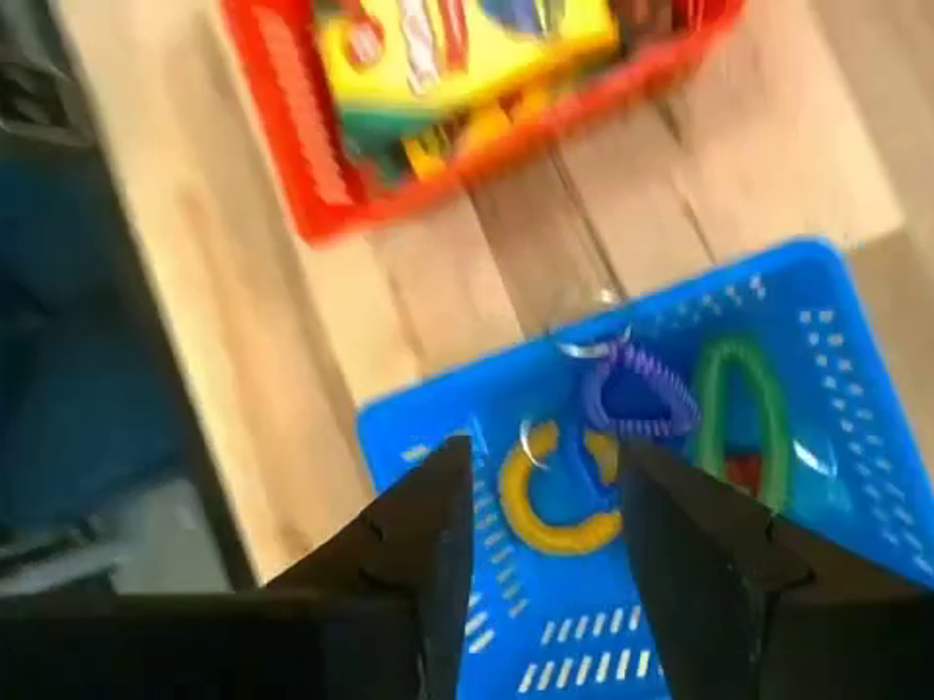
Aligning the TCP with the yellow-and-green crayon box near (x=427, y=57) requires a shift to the left.
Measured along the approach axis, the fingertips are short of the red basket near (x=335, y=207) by 137 mm.
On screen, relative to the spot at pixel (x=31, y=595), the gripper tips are higher.
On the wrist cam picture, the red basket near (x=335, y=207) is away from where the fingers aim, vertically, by 25 mm up.
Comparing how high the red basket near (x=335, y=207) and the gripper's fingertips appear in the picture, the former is higher.
